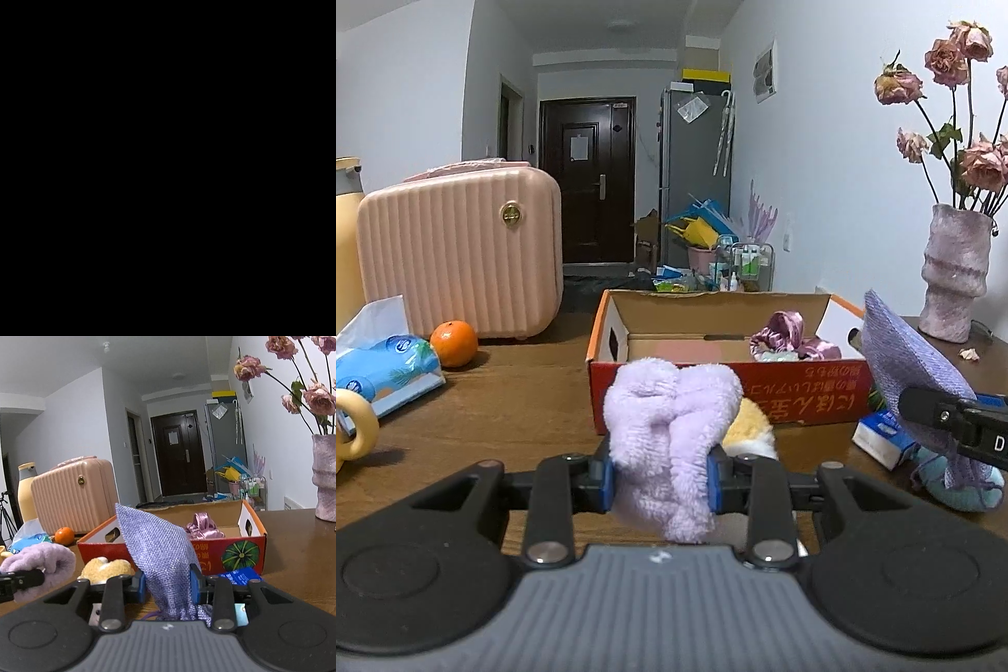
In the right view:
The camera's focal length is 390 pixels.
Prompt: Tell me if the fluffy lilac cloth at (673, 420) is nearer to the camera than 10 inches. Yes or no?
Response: Yes

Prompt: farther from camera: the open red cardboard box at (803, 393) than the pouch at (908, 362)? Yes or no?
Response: Yes

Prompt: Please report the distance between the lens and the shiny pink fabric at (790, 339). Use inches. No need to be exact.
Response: Approx. 17 inches

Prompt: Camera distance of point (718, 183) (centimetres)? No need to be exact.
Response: Approx. 292 centimetres

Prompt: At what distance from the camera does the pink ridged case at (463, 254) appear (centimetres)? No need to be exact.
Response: Approx. 44 centimetres

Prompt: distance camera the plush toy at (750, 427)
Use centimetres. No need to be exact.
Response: Approx. 25 centimetres

